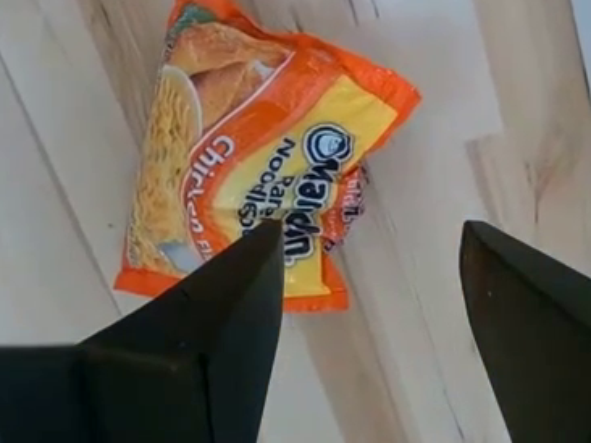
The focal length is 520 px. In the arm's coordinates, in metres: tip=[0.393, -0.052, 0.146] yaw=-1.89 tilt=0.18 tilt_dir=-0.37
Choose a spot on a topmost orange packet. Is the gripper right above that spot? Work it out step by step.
Topmost orange packet: pixel (275, 105)
Going straight down, the gripper lands at: (348, 152)
Error right in the image ≈ -0.030 m
Error up in the image ≈ 0.021 m
Image right, in the arm's axes = (cos(yaw), sin(yaw)) = (cos(-1.89), sin(-1.89)) = (-0.314, -0.949)
Image up, in the arm's axes = (-sin(yaw), cos(yaw)) = (0.949, -0.314)
Move = error right · image right + error up · image up = -0.030 · (-0.314, -0.949) + 0.021 · (0.949, -0.314) = (0.029, 0.022) m
New position = tip + move = (0.393, -0.052) + (0.029, 0.022) = (0.422, -0.030) m
Distance to move = √(0.029² + 0.022²) = 0.036 m
Lined up (within 0.02 m)? 0.036 ≥ 0.02, so no
